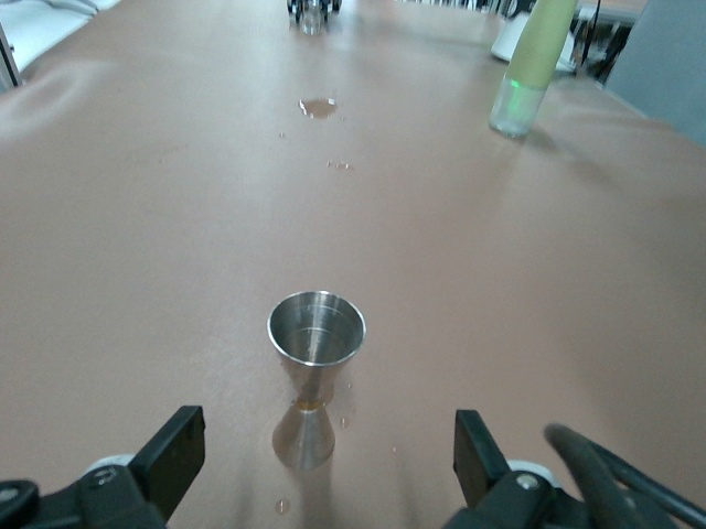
Counting only the direction the gripper points, the jigger located at (314, 327) is ahead of the jaw tips by 69 mm.
Measured sideways from the fingers, the position of the jigger located at (314, 327) is 12 mm to the left.
